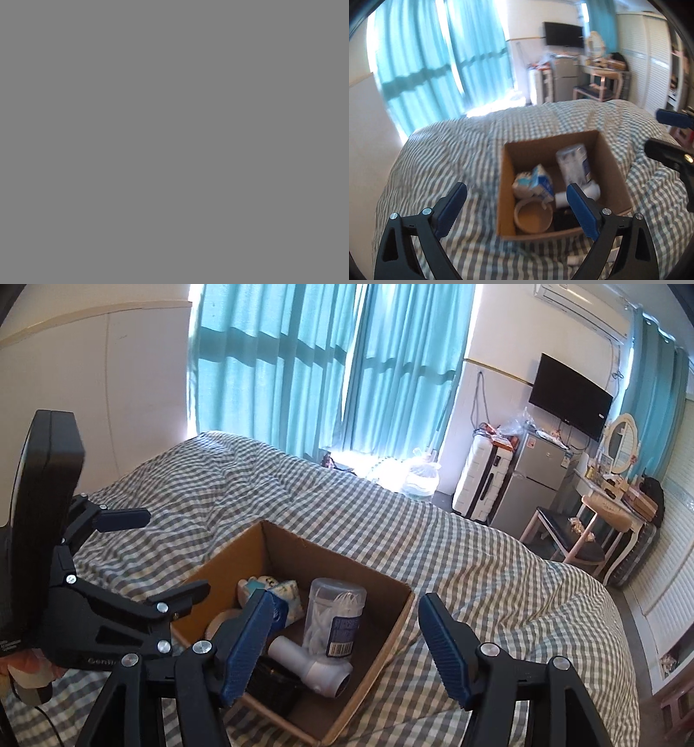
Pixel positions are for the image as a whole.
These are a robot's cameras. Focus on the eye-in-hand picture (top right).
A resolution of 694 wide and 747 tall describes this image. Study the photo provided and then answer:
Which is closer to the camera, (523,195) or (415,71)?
(523,195)

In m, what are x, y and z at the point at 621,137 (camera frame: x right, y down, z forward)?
(0.356, -0.033, 0.348)

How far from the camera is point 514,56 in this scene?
175.0 centimetres

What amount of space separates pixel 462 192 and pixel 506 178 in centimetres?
16.0

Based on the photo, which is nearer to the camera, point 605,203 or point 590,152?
point 605,203

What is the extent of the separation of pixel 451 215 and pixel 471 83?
92.48 inches

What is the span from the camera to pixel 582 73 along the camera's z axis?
175.7 centimetres

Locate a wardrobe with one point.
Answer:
(650, 65)

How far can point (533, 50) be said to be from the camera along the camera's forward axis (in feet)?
5.501

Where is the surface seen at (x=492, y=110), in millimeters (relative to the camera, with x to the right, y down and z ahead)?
(-343, -535, 1835)

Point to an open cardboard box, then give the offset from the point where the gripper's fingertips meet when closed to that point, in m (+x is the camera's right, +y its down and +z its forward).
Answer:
[611,159], offset (0.185, -0.011, 0.079)

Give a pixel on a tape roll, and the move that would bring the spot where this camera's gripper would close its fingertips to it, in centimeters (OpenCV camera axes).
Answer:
(533, 216), offset (3.8, 11.5, 12.8)

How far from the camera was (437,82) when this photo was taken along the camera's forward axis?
3.943 ft

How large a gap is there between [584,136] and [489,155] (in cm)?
27.3

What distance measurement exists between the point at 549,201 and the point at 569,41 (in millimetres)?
2382

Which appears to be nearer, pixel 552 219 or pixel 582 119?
pixel 552 219

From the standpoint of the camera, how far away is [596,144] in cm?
26.9

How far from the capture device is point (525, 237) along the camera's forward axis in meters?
0.151

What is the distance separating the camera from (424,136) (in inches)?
20.75

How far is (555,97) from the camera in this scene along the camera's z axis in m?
1.835
